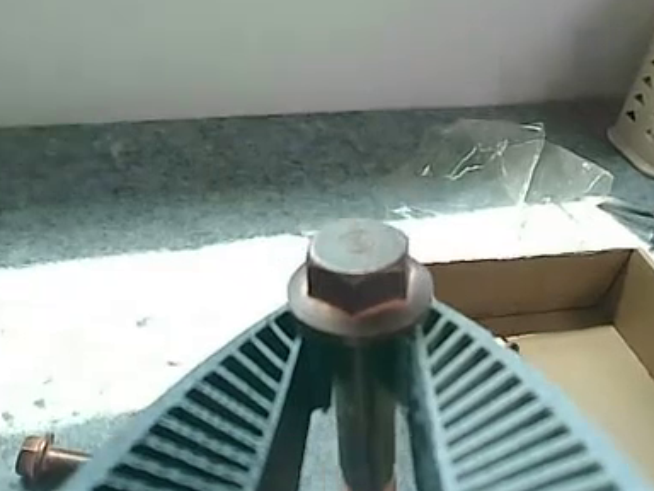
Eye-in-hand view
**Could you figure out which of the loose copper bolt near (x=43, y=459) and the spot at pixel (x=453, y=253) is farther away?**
The spot at pixel (x=453, y=253).

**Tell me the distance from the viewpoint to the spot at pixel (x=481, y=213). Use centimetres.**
52.5 centimetres.

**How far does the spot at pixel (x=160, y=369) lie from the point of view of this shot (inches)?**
14.8 inches.

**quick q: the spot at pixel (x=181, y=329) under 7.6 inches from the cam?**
No.

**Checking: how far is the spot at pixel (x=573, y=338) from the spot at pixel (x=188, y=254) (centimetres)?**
22.7 centimetres.

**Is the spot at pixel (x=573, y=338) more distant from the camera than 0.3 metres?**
Yes.

